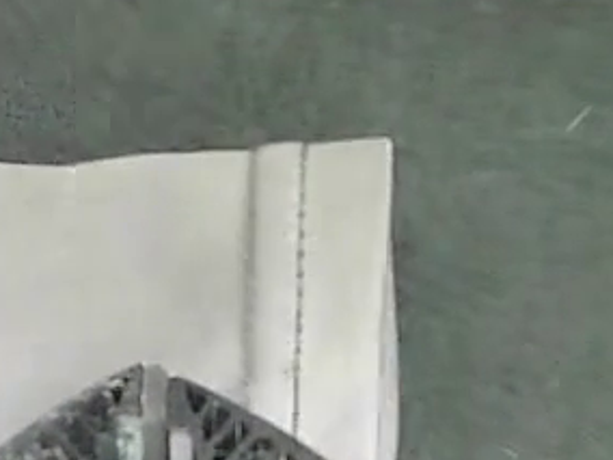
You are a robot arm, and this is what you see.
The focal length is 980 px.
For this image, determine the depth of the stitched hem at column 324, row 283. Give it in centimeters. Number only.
15.7
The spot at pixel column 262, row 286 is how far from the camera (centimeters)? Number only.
15.5
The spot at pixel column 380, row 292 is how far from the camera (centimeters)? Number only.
16.0
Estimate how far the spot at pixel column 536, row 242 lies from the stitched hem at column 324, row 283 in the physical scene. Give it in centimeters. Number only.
3.8
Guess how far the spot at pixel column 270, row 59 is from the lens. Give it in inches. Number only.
6.5
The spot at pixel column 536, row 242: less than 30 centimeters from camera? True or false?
true
